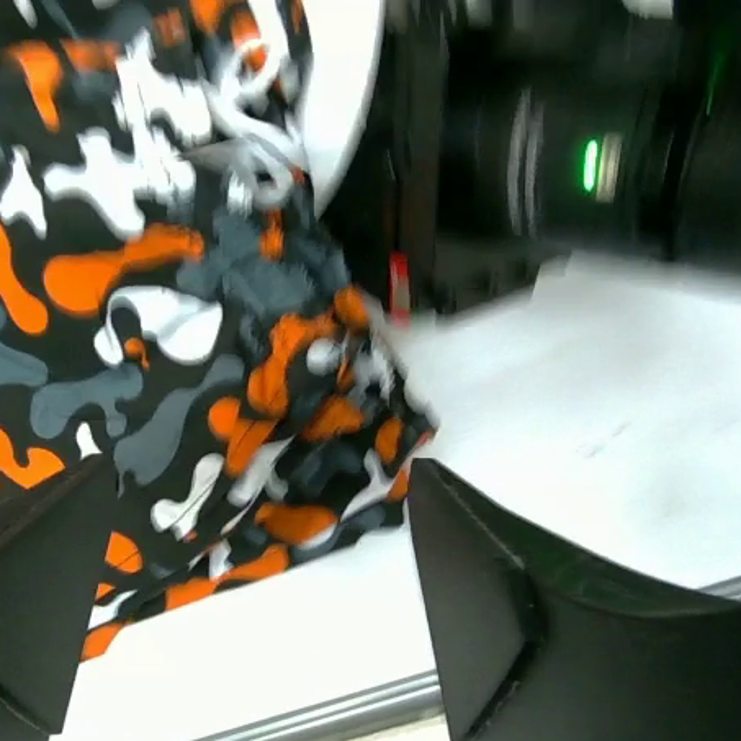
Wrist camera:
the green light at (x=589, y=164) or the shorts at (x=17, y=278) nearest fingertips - The green light.
